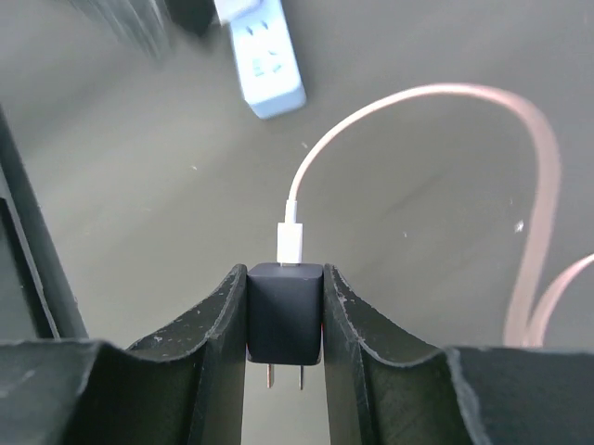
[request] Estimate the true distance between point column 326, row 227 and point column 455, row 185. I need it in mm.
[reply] I'd say 92 millimeters.
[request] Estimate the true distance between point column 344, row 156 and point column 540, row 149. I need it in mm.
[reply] I'd say 129 millimeters.
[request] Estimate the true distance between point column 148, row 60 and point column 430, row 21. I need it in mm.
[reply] I'd say 252 millimeters.
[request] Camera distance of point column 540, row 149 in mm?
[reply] Its depth is about 236 millimeters.
